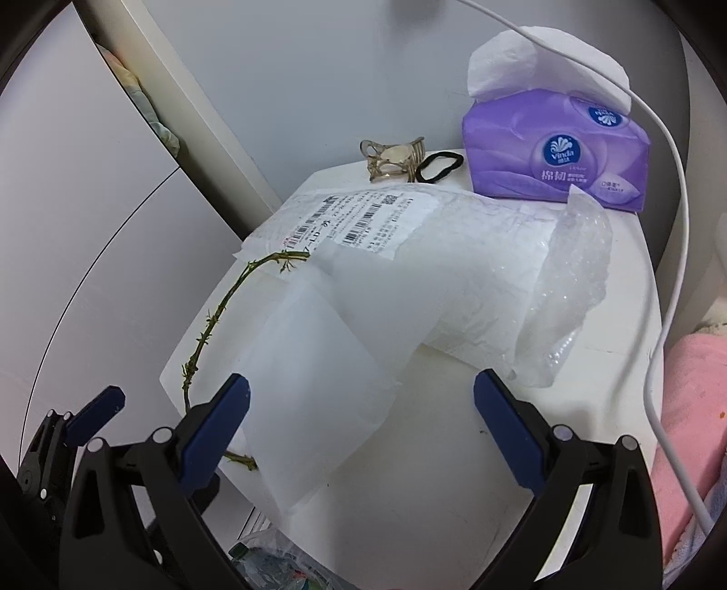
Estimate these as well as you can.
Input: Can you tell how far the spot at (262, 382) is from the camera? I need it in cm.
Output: About 15.6 centimeters.
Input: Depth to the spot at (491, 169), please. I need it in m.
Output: 0.153 meters, roughly.
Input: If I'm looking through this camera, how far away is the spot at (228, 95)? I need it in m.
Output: About 0.281 meters from the camera.
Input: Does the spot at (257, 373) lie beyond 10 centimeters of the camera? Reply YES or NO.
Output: YES
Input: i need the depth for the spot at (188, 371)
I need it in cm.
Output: Maybe 20.8 centimeters.
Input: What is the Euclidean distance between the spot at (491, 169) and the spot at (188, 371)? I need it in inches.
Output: Roughly 11.1 inches.
